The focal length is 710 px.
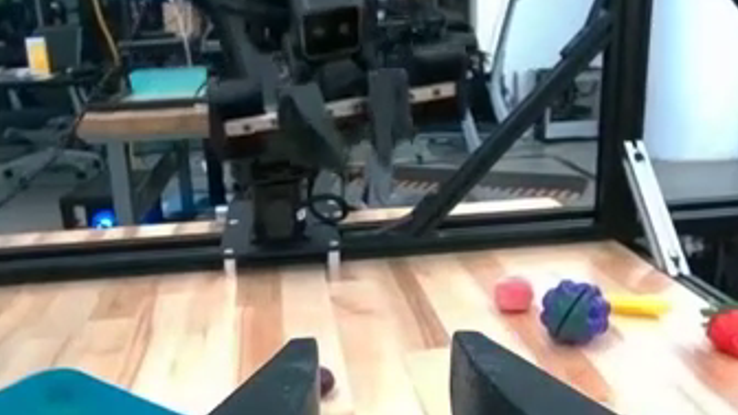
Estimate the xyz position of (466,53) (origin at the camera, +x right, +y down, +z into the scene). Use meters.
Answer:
(0.069, -0.110, 0.524)

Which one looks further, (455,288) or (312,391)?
(455,288)

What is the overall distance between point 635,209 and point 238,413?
78.5 cm

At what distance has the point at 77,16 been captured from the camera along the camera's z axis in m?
4.19

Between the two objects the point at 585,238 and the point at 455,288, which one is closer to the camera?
the point at 455,288

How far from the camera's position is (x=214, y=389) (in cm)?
50.9

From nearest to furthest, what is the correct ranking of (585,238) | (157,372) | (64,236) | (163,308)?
(157,372), (163,308), (585,238), (64,236)

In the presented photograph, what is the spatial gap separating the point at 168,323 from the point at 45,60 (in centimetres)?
374.4

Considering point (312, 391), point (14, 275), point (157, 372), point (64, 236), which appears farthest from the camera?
point (64, 236)

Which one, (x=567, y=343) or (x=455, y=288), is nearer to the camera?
(x=567, y=343)

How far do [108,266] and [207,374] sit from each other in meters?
0.27

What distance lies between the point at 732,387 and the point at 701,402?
0.04 m

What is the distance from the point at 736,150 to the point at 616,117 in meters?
4.45

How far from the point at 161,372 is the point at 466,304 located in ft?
0.91

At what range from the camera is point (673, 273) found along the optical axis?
2.336 ft

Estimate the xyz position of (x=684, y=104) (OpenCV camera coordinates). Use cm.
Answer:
(195.5, -63.9, 462.8)

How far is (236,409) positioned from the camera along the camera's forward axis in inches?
3.03

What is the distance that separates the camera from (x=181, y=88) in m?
2.44

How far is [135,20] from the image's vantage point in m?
3.66

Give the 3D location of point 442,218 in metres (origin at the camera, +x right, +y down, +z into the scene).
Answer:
(0.079, 0.013, 0.800)

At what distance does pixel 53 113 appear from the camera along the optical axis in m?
4.41

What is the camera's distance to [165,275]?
74.4 cm

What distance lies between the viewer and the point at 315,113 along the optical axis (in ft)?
1.62
